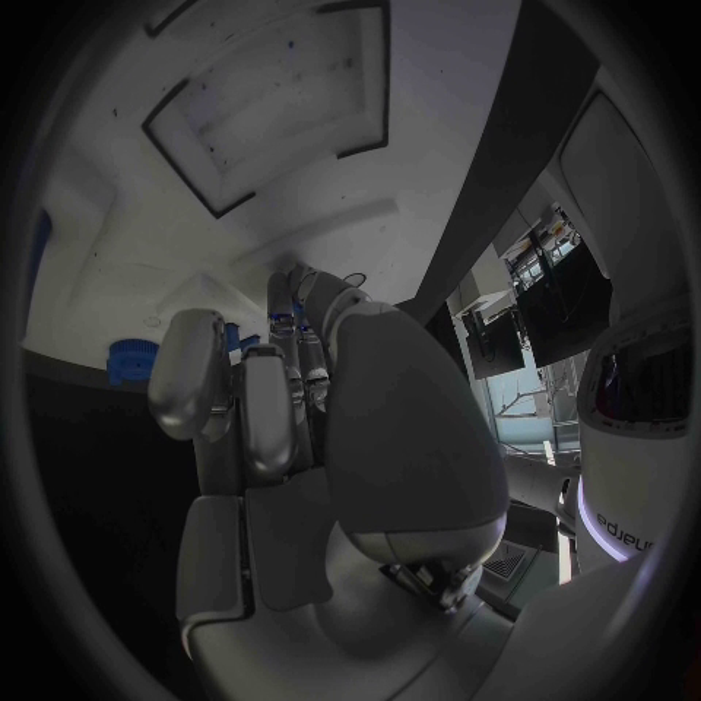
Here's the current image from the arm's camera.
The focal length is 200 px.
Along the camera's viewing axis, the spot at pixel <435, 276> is 22.2 centimeters out.
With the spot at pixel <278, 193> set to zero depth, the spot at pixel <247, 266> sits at 2.9 centimeters.
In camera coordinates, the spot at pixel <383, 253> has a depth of 13.9 centimeters.
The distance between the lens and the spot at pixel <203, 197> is 4.9 centimeters.
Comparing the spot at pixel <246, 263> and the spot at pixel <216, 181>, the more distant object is the spot at pixel <246, 263>.
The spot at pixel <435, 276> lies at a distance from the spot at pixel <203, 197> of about 23.8 centimeters.
